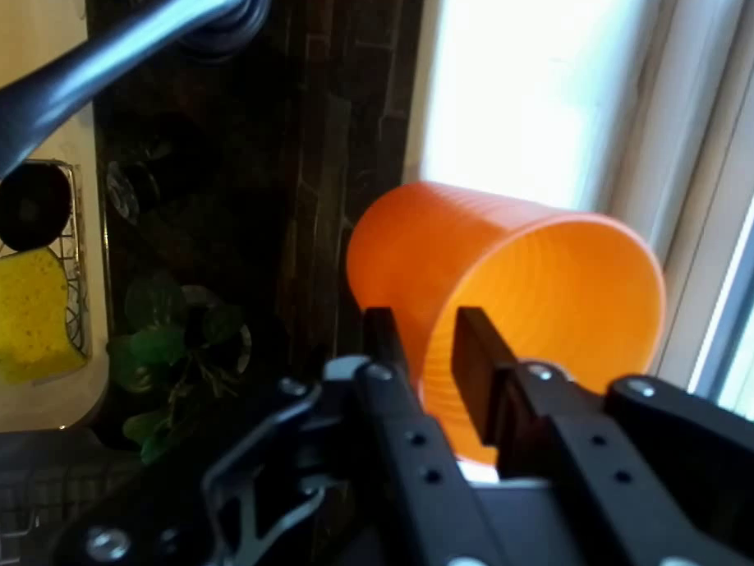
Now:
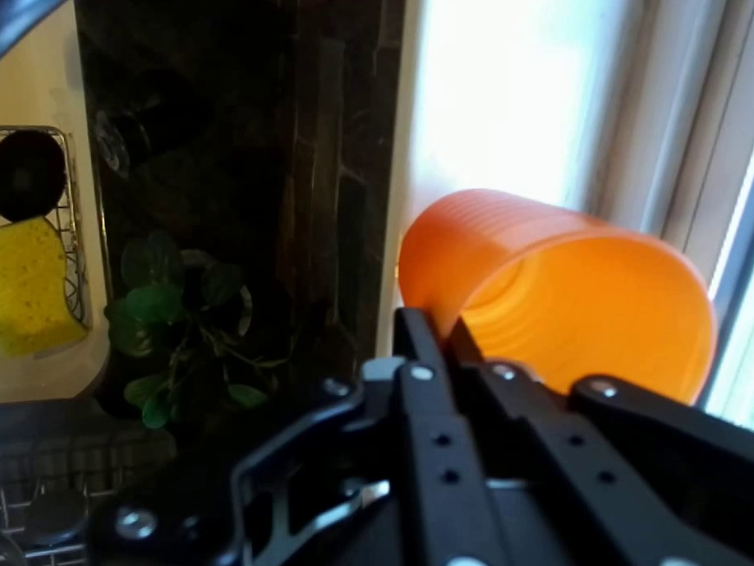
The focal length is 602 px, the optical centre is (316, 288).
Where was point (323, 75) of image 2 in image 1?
[328, 129]
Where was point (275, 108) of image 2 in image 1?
[280, 151]
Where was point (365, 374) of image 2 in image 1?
on the gripper
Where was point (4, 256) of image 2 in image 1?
[7, 286]
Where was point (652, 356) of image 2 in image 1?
hidden
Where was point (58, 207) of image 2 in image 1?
[62, 236]
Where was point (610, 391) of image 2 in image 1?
on the gripper
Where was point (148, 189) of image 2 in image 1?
[153, 226]
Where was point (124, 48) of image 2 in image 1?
[135, 91]
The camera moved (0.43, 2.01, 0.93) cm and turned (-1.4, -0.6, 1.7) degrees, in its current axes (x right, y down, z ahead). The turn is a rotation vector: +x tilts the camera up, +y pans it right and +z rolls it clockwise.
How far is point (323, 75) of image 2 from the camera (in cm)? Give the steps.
Same point in image 1: (328, 129)
Lens distortion: small
Corrected for the turn = (328, 129) rotated by (1.4, 0.6, -1.7) degrees = (329, 113)
Disparity in y = 113 - 75 = 38 px
Pixels from centre = 113 - 288 = -175 px
Depth = (focal length * move down - pixels from centre * move ahead) / disparity = (602 * 2.01 - (-175) * 0.93) / 38 = (1210.02 - (-162.75)) / 38 = 1372.77 / 38 = 36.1 cm
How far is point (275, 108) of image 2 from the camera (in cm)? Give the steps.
Same point in image 1: (280, 151)
Lens distortion: small
Corrected for the turn = (280, 151) rotated by (1.4, 0.6, -1.7) degrees = (282, 137)
Disparity in y = 137 - 108 = 29 px
Pixels from centre = 137 - 288 = -151 px
Depth = (focal length * move down - pixels from centre * move ahead) / disparity = (602 * 2.01 - (-151) * 0.93) / 29 = (1210.02 - (-140.43)) / 29 = 1350.45 / 29 = 46.6 cm
